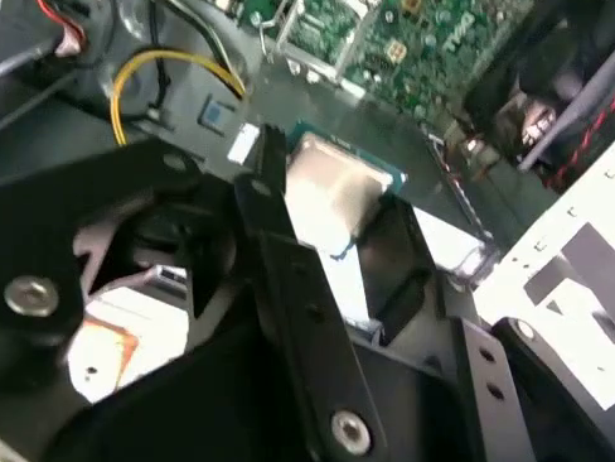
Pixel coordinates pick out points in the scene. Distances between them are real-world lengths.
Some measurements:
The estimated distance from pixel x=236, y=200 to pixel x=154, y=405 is 5.1 cm.
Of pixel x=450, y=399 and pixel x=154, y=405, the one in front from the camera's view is pixel x=154, y=405.
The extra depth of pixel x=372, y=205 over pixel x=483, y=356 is 5.7 cm.
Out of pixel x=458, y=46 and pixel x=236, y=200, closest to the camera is pixel x=236, y=200.
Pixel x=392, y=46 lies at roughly 33.2 cm from the camera.
